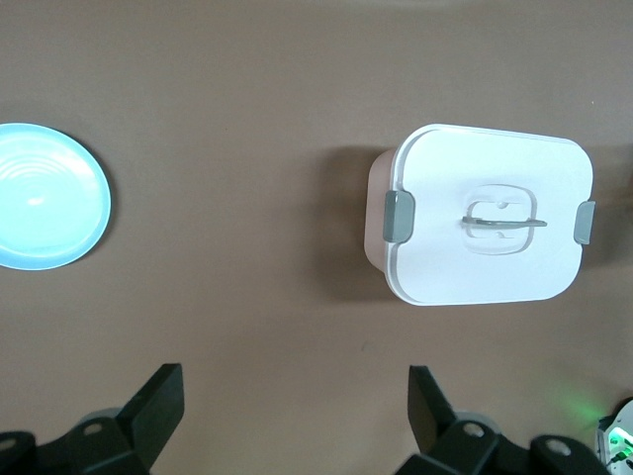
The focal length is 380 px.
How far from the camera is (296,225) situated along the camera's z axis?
0.603 metres

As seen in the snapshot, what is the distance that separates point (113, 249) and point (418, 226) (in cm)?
41.9

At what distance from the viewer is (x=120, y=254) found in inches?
21.16

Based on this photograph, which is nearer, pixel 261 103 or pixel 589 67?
pixel 261 103

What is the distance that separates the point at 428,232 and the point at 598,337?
0.629 metres

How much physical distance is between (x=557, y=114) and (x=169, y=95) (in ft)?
2.229

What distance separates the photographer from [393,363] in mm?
695

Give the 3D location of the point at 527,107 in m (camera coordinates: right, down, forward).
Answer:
(0.378, -0.244, 0.691)

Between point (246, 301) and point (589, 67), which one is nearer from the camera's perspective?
point (246, 301)

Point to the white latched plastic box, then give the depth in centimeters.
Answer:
(490,212), 51.9 centimeters

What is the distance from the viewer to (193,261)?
0.568 metres

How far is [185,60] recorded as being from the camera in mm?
522

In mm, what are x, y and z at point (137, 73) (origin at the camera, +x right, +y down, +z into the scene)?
(-243, -225, 508)

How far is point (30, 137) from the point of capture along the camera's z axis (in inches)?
18.74

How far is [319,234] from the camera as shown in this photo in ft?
2.023

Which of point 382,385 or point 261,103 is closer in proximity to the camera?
point 261,103

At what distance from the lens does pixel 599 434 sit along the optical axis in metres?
0.887

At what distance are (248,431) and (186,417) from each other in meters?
0.106
